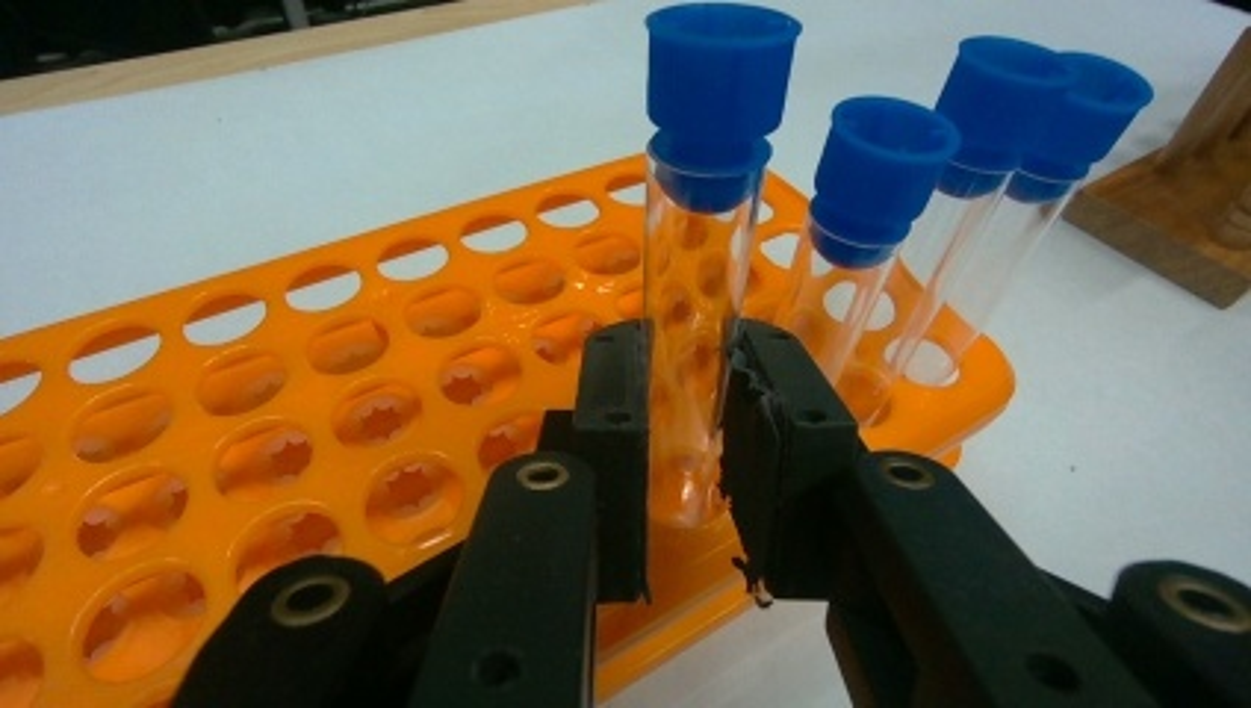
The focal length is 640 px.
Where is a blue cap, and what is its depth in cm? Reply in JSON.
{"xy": [892, 143], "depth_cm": 8.4}
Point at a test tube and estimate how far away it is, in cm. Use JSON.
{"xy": [718, 45], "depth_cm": 6.1}
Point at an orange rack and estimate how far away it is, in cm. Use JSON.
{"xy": [272, 417], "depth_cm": 13.2}
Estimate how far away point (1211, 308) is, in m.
0.237
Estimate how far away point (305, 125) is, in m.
0.302
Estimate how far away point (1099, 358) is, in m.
0.217
